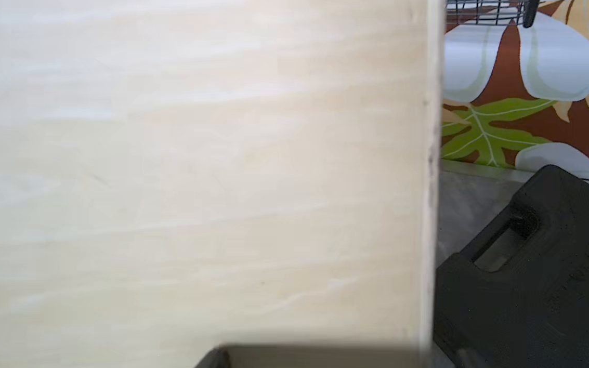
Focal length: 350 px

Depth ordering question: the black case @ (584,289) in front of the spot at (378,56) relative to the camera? Nope.
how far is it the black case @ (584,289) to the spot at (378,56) They're about 35.9 centimeters apart.
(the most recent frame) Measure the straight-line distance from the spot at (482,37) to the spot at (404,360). Around 39.1 centimeters, point to point.
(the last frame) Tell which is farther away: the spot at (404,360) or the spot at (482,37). The spot at (482,37) is the more distant one.
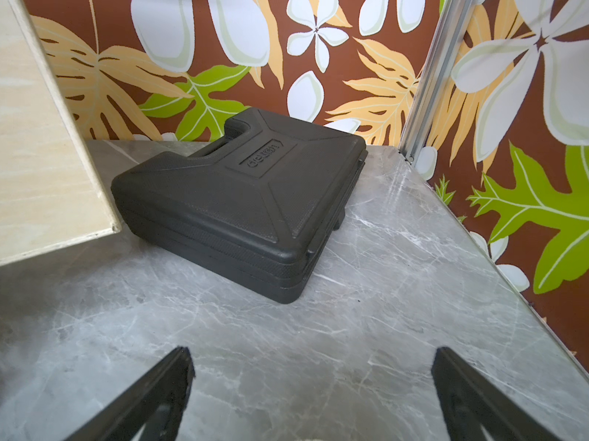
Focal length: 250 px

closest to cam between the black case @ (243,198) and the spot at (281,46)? Should be the black case @ (243,198).
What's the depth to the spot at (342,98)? Roughly 44.5 centimeters.
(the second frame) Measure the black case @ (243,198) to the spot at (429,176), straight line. approx 40.6 centimeters
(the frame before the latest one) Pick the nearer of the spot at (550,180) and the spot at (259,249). Pretty sure it's the spot at (259,249).
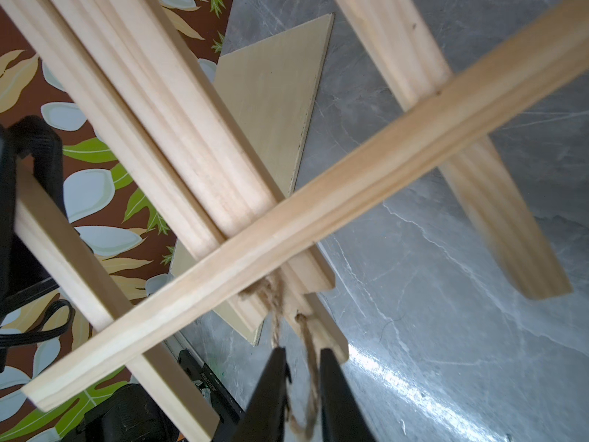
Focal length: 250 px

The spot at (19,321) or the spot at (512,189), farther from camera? The farther one is the spot at (19,321).
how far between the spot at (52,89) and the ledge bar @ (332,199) It's about 58.8 centimeters.
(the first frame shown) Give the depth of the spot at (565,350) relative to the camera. Maybe 27.2 centimeters.
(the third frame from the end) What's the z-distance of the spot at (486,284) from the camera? It's about 32.2 centimeters away.
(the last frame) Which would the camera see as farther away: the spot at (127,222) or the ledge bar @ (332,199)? The spot at (127,222) lies farther out.
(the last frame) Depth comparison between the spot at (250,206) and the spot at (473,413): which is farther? It's the spot at (473,413).
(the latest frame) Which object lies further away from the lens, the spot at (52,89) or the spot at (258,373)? The spot at (52,89) is farther.
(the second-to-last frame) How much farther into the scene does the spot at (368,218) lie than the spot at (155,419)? Roughly 22.6 centimeters farther from the camera.
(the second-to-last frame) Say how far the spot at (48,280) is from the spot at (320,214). About 24.1 centimeters.
